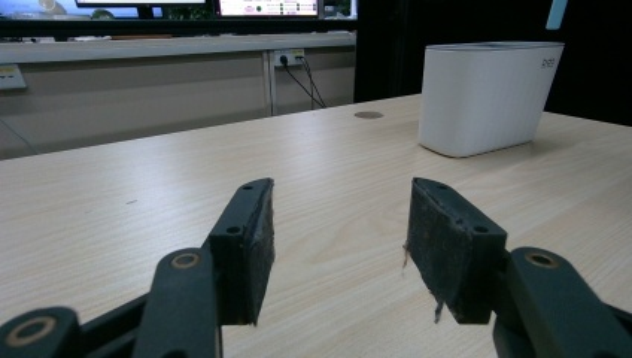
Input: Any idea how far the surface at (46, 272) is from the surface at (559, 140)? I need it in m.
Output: 0.526 metres
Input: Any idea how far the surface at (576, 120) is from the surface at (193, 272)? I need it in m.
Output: 0.608 metres
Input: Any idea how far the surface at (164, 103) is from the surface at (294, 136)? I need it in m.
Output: 1.223 metres
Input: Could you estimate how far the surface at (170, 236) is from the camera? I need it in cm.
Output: 23.0 centimetres
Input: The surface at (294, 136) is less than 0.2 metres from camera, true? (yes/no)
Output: no
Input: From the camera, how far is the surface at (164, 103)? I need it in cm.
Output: 143.4 centimetres
